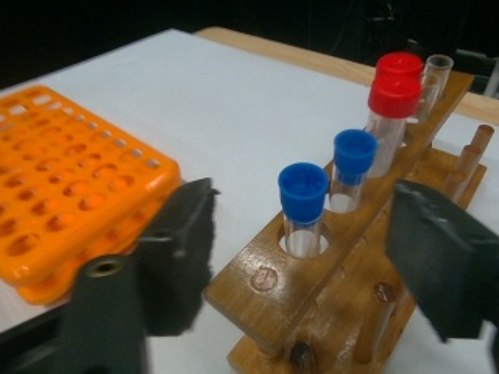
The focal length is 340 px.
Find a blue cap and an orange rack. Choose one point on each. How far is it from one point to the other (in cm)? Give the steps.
Blue cap: at (303, 176), depth ≈ 9.9 cm
Orange rack: at (55, 186), depth ≈ 23.6 cm
Gap in the image plane ≈ 15.9 cm
Depth gap = 23.6 - 9.9 = 13.7 cm
Straight-line distance = sqrt(gap in the image plane^2 + depth gap^2) = sqrt(15.9^2 + 13.7^2) = 21.0 cm
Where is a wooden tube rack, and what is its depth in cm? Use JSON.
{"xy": [297, 299], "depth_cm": 12.3}
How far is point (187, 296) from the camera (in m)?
0.079
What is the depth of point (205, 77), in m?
0.467
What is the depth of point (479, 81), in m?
1.671
